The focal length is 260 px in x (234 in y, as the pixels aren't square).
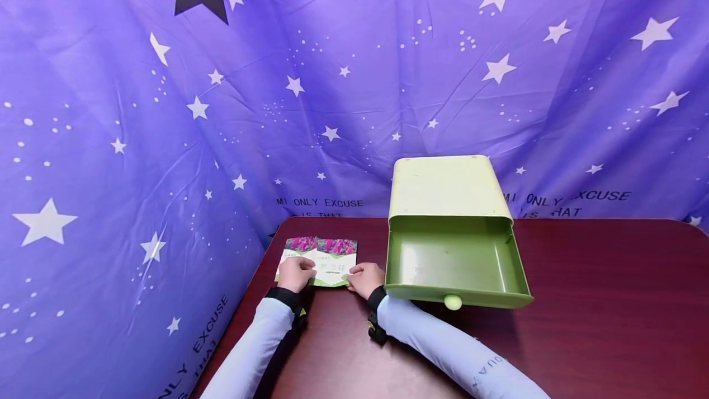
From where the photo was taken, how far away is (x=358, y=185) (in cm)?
70.5

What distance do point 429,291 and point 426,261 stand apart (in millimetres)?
75

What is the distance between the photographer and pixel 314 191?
0.758 metres

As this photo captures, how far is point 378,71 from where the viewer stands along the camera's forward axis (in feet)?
1.634

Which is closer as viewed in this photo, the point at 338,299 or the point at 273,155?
the point at 338,299

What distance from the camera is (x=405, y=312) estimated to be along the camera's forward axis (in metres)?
0.435

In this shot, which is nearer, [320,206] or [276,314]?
[276,314]

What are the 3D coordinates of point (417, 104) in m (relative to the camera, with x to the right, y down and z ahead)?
(0.127, -0.211, 0.532)

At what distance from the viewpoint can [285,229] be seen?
79.5 centimetres

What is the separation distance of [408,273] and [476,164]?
0.924 feet

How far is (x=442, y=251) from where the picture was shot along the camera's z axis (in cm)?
46.7

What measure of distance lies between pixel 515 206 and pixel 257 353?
67.3cm

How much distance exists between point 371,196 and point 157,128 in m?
0.491

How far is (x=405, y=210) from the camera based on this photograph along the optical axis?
0.464m

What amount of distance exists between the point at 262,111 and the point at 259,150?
114 millimetres

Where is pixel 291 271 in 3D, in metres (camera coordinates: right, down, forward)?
(-0.129, 0.164, 0.535)

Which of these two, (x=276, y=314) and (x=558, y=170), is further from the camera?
(x=558, y=170)

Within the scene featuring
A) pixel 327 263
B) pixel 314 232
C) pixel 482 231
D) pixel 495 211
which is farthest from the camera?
pixel 314 232

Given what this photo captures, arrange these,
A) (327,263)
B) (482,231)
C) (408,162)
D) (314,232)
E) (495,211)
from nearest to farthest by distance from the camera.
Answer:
(495,211) → (482,231) → (408,162) → (327,263) → (314,232)

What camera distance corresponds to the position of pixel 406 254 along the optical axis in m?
0.470

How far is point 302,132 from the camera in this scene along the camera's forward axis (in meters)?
0.638

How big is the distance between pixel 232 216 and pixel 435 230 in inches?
16.86

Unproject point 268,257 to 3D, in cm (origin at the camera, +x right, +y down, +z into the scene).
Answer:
(-23.2, 17.3, 70.0)
